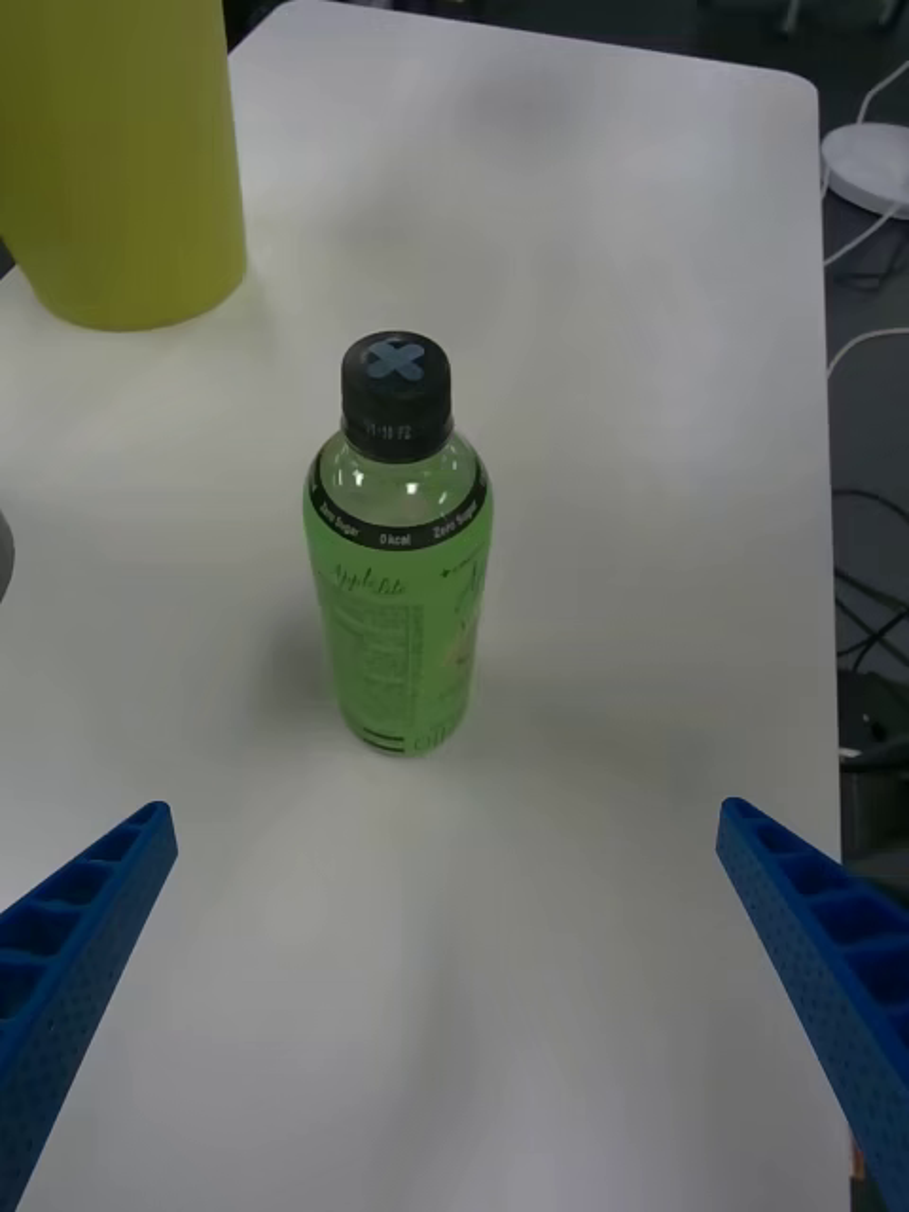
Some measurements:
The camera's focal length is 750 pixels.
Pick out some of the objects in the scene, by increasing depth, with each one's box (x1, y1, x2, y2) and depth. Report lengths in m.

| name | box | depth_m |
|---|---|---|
| green plastic bottle | [303, 331, 492, 754] | 0.219 |
| white round device | [822, 123, 909, 220] | 2.120 |

